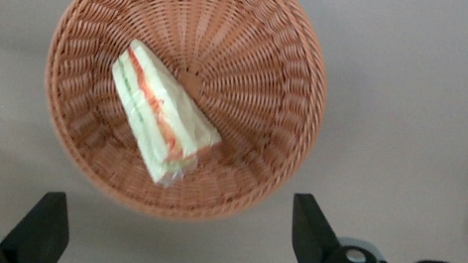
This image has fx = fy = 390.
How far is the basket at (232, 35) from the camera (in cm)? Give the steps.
Real size ≈ 29.0 cm
Opposite edges: (47, 83), (324, 83)
Size in the image = 324 − 47 = 277 px
Distance = focal length × real size / size in the image = 390 × 29.0 / 277 = 40.8 cm
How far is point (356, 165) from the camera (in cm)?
47.2
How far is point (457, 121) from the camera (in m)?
0.457
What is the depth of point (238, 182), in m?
0.442
